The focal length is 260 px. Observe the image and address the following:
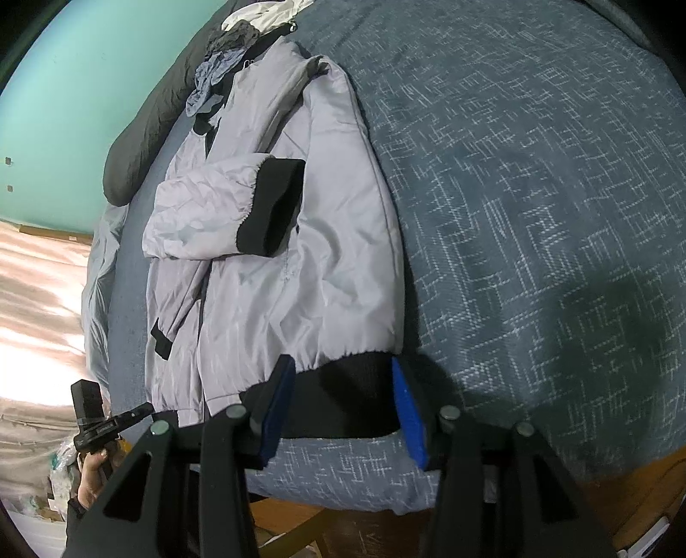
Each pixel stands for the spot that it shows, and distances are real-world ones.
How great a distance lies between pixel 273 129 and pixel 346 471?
0.34 meters

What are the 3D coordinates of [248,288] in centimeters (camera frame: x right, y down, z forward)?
(-7.6, -0.6, 20.7)

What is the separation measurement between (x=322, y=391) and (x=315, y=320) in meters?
0.04

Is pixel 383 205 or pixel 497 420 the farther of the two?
pixel 383 205

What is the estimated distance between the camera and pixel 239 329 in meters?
0.20

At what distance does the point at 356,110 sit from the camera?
19.1cm

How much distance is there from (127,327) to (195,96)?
2.618ft

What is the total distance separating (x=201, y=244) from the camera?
254 mm

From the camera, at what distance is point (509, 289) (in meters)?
0.11

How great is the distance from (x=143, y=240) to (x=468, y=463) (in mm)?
615

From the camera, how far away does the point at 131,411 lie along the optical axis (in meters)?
0.29

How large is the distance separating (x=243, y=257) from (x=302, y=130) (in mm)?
148

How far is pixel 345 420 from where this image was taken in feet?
0.40

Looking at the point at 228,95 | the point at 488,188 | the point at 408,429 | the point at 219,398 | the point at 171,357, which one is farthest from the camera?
the point at 228,95

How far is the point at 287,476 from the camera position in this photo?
0.560 ft

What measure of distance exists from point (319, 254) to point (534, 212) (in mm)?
129

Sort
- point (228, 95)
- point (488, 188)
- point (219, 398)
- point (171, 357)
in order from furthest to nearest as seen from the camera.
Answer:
point (228, 95) → point (171, 357) → point (219, 398) → point (488, 188)

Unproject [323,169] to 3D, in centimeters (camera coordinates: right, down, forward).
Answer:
(-1.4, -9.5, 18.4)

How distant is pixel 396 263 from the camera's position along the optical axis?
14.0cm

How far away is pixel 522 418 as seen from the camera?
9.0cm

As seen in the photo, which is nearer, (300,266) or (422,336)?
(422,336)

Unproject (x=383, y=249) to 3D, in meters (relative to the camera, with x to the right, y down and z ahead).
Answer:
(0.023, -0.025, 0.142)

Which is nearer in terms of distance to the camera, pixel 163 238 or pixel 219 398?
pixel 219 398
